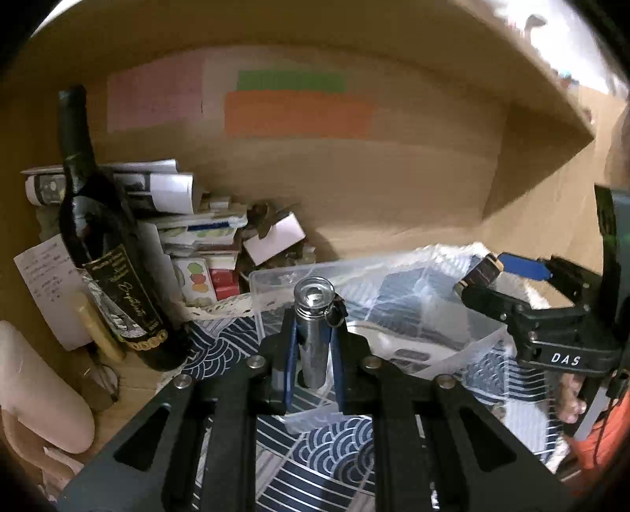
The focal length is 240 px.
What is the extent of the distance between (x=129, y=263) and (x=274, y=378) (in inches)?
6.10

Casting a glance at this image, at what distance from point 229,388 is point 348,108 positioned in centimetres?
33.2

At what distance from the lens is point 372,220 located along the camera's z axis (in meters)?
0.396

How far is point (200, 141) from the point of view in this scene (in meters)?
0.261

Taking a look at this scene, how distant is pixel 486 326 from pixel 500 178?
12.33 inches

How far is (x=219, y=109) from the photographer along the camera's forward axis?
0.245 m

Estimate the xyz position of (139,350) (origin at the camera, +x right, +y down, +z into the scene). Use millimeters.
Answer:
(-177, 96, 184)

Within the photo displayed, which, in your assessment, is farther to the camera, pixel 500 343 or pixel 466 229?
pixel 466 229

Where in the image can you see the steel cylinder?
(313, 327)

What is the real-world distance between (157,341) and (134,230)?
0.357 feet

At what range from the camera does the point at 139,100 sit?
20.0 cm

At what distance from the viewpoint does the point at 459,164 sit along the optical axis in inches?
14.49

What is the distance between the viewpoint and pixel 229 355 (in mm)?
233

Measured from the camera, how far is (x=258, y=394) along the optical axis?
0.068 meters

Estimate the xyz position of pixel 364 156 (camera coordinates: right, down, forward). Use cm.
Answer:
(7.2, -14.4, 32.9)

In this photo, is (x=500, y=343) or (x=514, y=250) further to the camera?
(x=514, y=250)

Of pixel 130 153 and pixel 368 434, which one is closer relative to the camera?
pixel 368 434

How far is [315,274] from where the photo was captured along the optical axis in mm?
283
